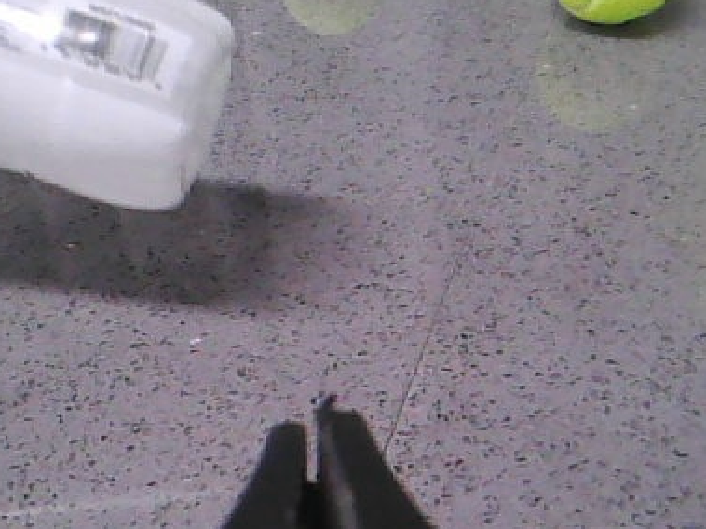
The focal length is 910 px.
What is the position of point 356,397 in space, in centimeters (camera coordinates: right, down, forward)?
(0.1, 4.4, 30.3)

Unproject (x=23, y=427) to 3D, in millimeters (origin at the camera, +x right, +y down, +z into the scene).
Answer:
(-108, 53, 298)

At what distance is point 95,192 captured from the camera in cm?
29.0

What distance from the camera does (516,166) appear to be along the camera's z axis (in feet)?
1.306

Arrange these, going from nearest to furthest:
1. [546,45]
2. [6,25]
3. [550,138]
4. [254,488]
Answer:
[254,488] < [6,25] < [550,138] < [546,45]

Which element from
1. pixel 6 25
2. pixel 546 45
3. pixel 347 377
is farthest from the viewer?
pixel 546 45

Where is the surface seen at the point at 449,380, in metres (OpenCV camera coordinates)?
(0.032, 0.038, 0.308)

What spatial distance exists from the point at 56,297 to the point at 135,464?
9.0 centimetres

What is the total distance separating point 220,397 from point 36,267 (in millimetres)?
107

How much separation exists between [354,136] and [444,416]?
0.543ft

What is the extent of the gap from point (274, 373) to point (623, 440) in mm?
113

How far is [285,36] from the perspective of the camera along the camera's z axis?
19.58 inches

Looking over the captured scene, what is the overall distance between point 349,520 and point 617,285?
0.270 metres

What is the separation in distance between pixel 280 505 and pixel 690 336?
0.260 meters

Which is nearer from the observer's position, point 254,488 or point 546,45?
point 254,488

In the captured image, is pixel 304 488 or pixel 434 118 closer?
pixel 304 488

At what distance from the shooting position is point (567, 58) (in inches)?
18.35

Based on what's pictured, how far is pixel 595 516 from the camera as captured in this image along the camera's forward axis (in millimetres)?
269

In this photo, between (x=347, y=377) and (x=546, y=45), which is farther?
(x=546, y=45)

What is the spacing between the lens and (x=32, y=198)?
0.393 metres

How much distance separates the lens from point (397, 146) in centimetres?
41.4

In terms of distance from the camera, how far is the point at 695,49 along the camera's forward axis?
468mm

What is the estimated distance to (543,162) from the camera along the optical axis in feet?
1.312
